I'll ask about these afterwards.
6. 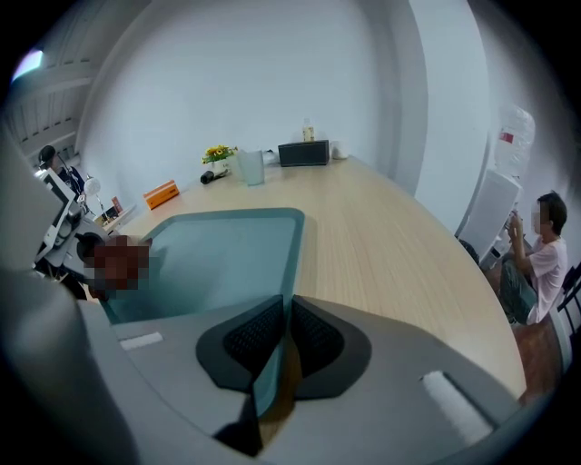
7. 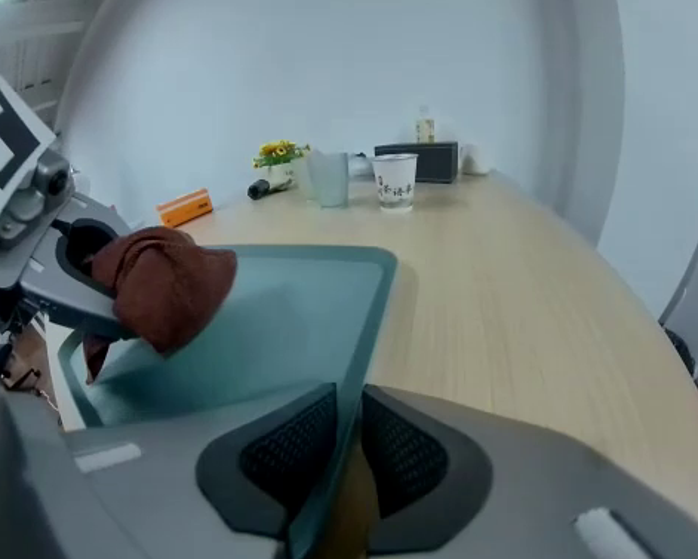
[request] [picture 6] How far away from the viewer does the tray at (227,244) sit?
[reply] I'd say 7.4 inches.
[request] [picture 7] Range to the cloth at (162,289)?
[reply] It's about 4.6 inches away.
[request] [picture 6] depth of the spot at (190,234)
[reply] The depth is 8.9 inches.
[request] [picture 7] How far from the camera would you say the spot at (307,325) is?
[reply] About 6.4 inches.
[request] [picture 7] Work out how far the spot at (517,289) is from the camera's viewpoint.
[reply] About 6.3 inches from the camera.
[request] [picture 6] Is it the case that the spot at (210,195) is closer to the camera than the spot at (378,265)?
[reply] no
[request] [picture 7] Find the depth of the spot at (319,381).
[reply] Approximately 4.9 inches.
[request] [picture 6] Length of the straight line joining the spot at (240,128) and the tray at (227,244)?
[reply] That's roughly 35.7 inches.
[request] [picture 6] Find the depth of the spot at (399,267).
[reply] Its depth is about 4.7 inches.
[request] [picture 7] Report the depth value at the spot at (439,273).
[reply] Its depth is about 7.7 inches.
